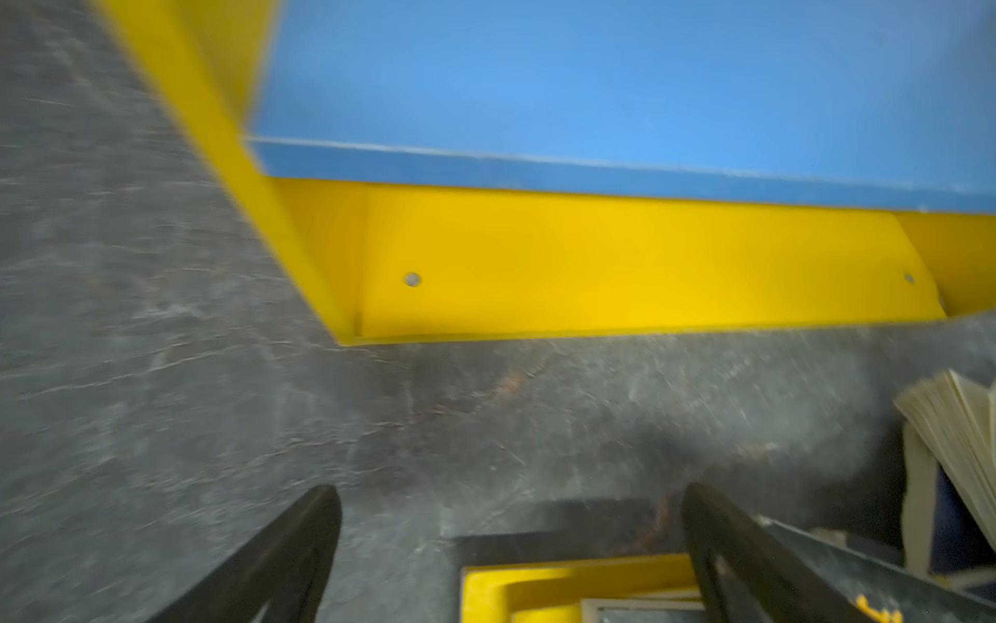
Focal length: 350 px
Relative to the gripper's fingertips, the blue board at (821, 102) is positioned 12.8cm right, 9.3cm up and 9.5cm forward.
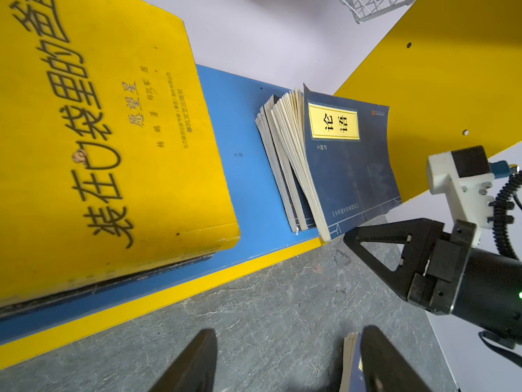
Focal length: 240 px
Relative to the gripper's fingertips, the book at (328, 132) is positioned 4.7cm right, 4.3cm up and 18.5cm forward.
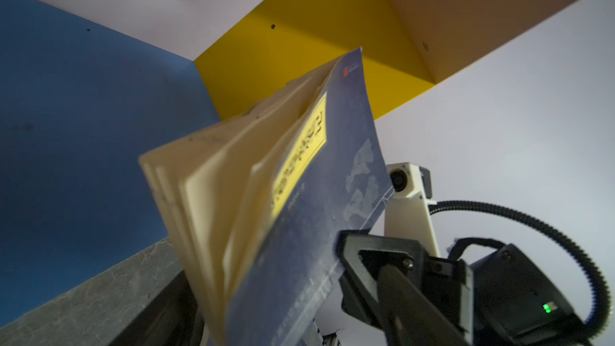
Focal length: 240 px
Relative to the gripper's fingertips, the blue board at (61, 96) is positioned 15.9cm left, 4.1cm up and 11.0cm forward.
